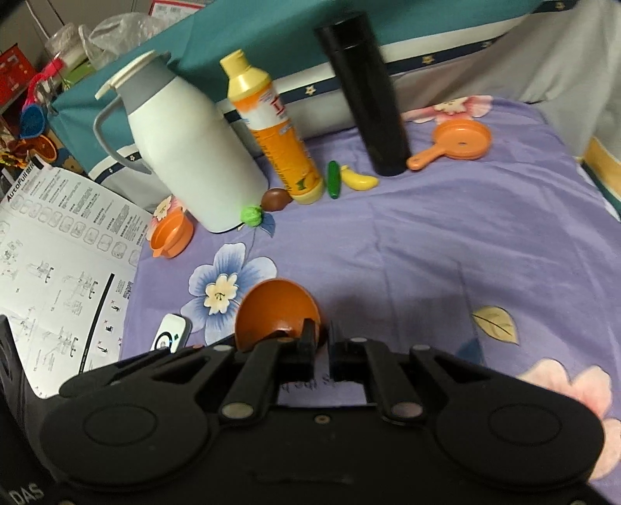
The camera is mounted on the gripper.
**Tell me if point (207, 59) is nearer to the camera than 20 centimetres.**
nope

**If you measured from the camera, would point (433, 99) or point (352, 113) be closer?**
It's point (352, 113).

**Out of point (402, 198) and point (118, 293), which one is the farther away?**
Point (118, 293) is the farther one.

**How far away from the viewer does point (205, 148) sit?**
That's 36.6 centimetres.

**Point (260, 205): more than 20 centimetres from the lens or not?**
yep

